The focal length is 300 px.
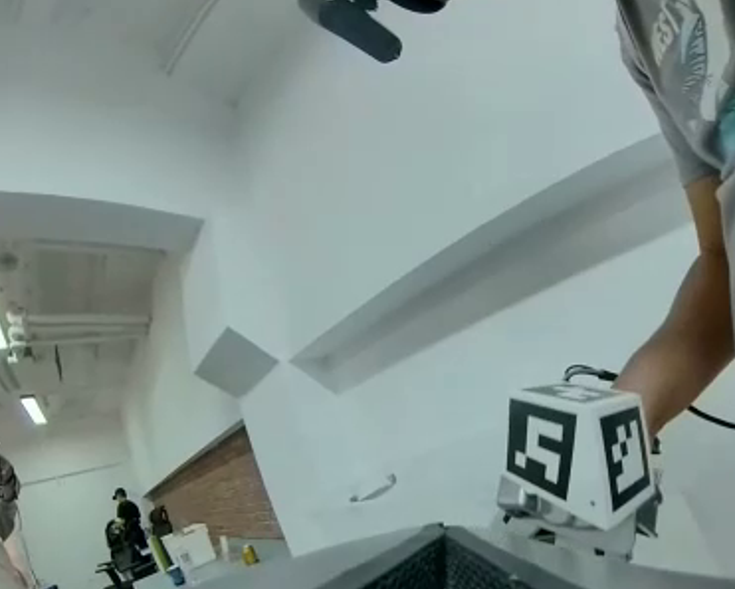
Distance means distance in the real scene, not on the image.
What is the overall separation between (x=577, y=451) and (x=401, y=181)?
0.75 m

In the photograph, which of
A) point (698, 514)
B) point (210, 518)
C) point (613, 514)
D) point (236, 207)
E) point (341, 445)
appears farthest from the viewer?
point (210, 518)

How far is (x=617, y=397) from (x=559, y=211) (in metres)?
0.66

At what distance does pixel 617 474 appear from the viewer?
10.1cm

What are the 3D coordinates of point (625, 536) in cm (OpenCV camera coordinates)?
(14.3, 13.3, 9.1)

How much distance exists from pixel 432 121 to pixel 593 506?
0.84 meters

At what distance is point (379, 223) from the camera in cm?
79.8

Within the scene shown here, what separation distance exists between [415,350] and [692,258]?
2.469 feet

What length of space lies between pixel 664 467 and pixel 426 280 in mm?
751

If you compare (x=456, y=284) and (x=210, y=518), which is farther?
(x=210, y=518)

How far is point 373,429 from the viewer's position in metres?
0.93

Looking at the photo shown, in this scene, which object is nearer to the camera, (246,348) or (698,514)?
(698,514)

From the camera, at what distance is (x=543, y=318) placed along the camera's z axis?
2.074 ft

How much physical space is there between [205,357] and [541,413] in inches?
46.11

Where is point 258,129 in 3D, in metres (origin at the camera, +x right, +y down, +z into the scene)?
(-0.505, -0.749, 1.367)

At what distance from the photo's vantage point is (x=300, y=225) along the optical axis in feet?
3.38

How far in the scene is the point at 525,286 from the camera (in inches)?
26.53

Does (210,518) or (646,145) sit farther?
(210,518)

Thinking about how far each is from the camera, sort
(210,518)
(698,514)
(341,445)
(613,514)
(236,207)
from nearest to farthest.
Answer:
1. (613,514)
2. (698,514)
3. (341,445)
4. (236,207)
5. (210,518)

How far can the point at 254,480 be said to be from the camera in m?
1.49

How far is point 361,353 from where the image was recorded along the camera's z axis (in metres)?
1.00

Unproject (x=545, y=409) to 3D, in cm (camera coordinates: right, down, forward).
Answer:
(10.2, 6.4, 14.3)

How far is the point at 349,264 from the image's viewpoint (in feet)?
2.80
